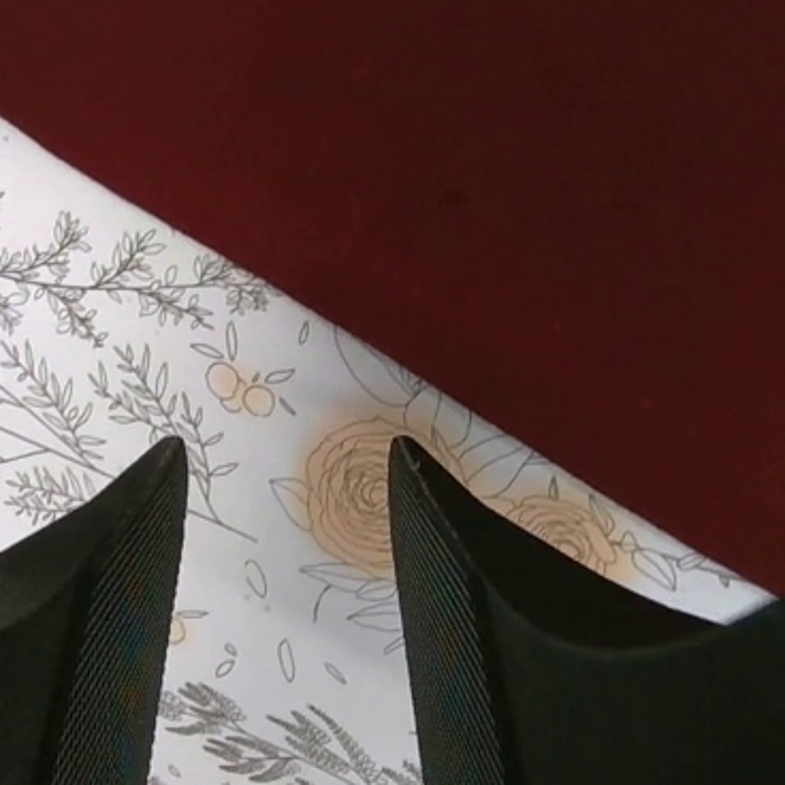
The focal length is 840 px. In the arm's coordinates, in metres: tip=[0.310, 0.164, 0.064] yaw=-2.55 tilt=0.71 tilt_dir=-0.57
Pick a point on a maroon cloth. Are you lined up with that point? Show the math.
Maroon cloth: at (587, 114)
Spot straight below the gripper: (361, 382)
Gap right in the image ~ 0.047 m
Gap up in the image ~ 0.060 m
Image right, in the arm's axes = (cos(yaw), sin(yaw)) = (cos(-2.55), sin(-2.55)) = (-0.830, -0.558)
Image up, in the arm's axes = (-sin(yaw), cos(yaw)) = (0.558, -0.830)
Move = gap right * image right + gap up * image up = 0.047 * (-0.830, -0.558) + 0.060 * (0.558, -0.830) = (-0.006, -0.076) m
New position = tip + move = (0.310, 0.164) + (-0.006, -0.076) = (0.304, 0.088) m
Length of the move = sqrt((-0.006)**2 + (-0.076)**2) = 0.076 m
Lined up (within 0.02 m)? 0.076 >= 0.02, so no
